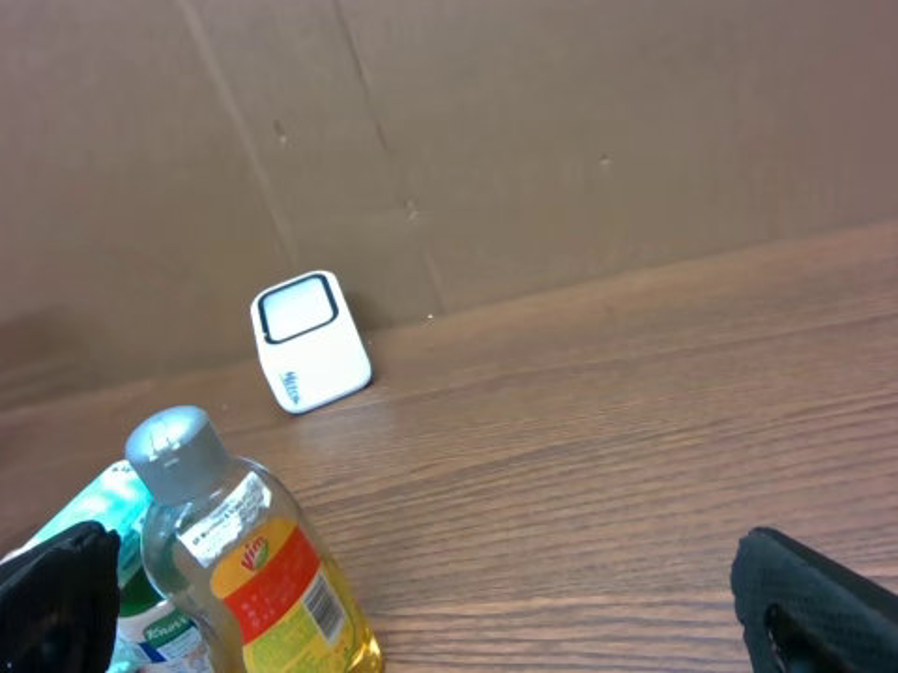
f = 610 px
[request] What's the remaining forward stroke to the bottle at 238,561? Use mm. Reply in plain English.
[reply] 98 millimeters from the fingertips.
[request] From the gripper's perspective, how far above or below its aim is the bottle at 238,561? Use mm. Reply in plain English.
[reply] Looks like 101 millimeters down.
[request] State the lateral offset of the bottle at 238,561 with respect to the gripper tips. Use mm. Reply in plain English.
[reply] It's 78 millimeters left.
